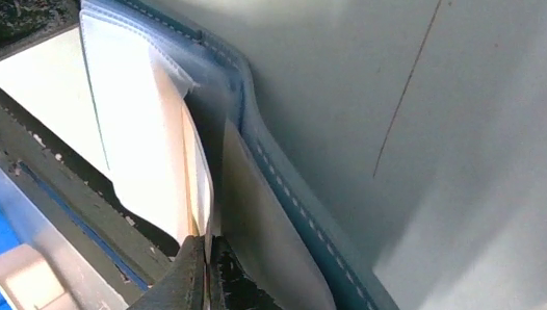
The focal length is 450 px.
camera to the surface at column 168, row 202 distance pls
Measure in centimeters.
16.8 cm
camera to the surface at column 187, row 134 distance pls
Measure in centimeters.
12.9 cm
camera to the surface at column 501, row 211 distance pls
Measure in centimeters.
9.0 cm
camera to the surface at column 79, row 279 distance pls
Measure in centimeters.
41.8 cm
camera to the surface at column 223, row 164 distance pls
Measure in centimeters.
12.5 cm
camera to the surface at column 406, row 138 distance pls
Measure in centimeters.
9.6 cm
